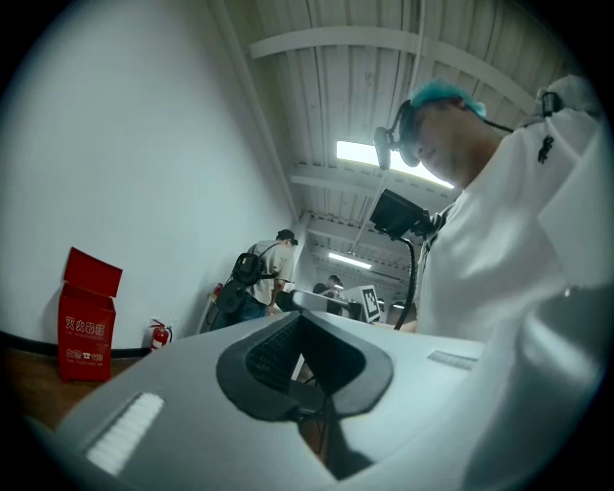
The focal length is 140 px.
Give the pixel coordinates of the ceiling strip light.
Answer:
(358, 151)

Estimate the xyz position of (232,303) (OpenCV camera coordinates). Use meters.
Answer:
(-0.479, 0.382, 0.833)

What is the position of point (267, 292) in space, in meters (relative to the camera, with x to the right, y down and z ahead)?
(-0.294, 0.359, 1.012)

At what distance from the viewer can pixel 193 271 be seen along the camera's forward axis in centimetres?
89.9

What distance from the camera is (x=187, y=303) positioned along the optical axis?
33.78 inches

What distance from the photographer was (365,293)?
246 mm

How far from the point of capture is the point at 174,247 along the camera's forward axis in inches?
28.72

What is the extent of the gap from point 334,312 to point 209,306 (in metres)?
1.24

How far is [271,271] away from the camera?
3.551ft

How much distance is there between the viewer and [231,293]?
0.87 metres

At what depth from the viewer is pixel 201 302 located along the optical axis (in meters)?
0.99

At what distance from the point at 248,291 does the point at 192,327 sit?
0.61 m

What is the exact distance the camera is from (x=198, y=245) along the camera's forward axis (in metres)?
0.91
